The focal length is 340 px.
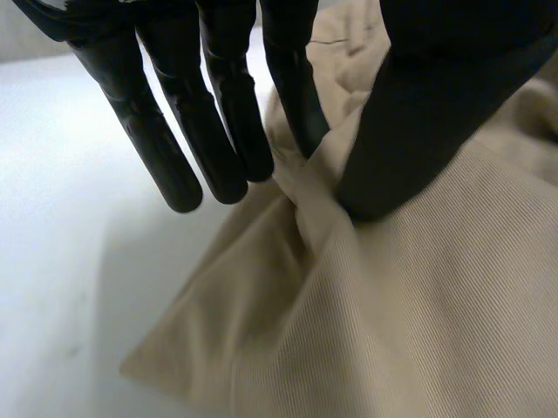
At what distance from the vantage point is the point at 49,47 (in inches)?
21.88
